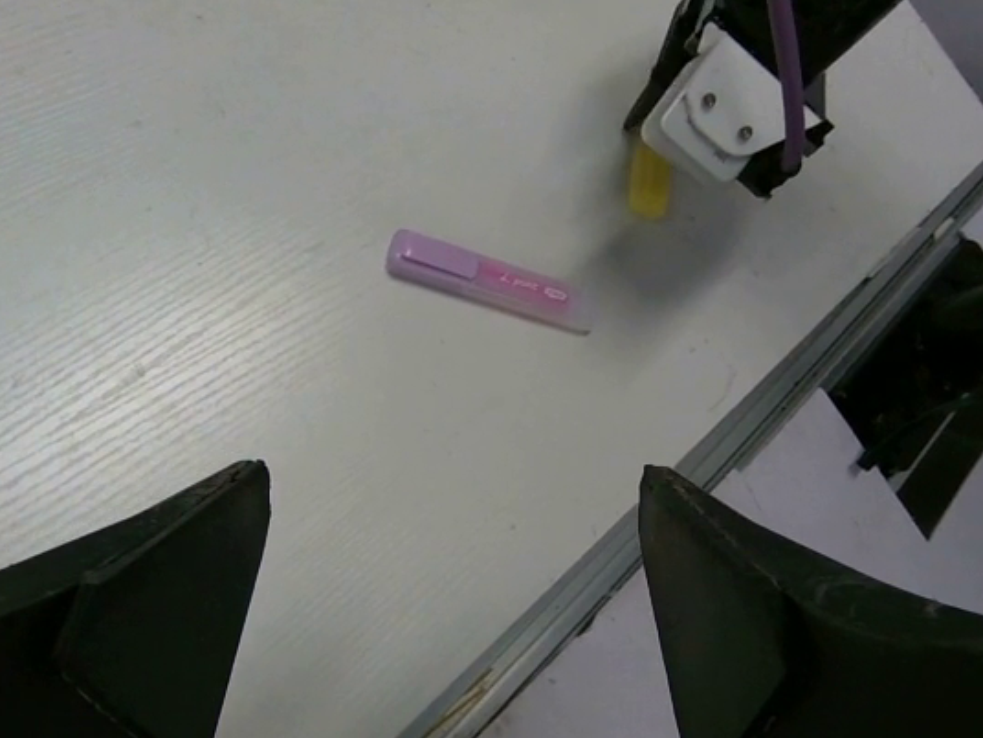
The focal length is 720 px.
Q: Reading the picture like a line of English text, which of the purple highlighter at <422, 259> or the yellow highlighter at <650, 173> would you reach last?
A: the yellow highlighter
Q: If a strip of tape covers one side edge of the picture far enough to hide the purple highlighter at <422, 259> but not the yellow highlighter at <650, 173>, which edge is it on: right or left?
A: left
